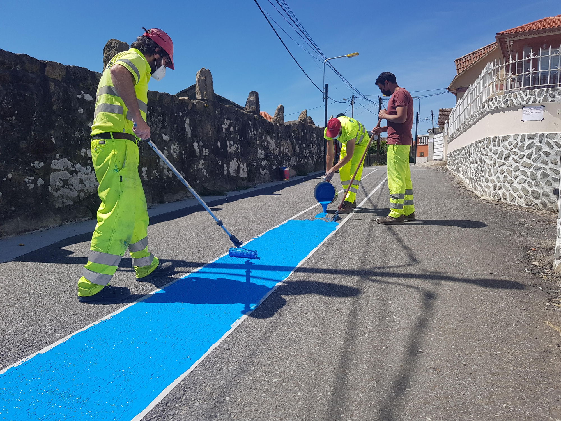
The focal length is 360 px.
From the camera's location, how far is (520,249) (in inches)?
165

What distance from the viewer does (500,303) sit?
9.27ft

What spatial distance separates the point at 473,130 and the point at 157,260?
404 inches

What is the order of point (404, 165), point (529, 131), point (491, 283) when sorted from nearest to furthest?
point (491, 283)
point (404, 165)
point (529, 131)

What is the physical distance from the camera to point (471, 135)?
11.0 metres

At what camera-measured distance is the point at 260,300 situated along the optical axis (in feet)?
9.80

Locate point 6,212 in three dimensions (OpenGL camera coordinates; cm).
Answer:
(-430, -3, -557)

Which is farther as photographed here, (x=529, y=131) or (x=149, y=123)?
(x=149, y=123)

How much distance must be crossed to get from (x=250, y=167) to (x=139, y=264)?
10.9m

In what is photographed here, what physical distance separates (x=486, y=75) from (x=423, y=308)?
8171 millimetres

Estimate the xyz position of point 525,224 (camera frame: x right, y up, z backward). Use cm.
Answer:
(380, -22, -550)

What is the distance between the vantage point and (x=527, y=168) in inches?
268

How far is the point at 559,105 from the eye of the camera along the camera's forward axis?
6.49m

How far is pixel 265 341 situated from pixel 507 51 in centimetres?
1733

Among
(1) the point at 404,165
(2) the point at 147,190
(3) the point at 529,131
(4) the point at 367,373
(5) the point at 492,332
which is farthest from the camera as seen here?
(2) the point at 147,190

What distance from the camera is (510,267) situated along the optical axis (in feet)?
11.9

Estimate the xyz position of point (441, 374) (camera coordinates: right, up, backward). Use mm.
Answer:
(887, -903, -1960)

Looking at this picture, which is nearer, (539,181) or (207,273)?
(207,273)

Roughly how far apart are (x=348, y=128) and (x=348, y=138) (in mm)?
178

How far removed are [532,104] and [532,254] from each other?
4.18 meters

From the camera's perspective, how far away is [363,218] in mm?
6332

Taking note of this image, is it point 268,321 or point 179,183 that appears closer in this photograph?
point 268,321

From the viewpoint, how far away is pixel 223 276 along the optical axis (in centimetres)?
362
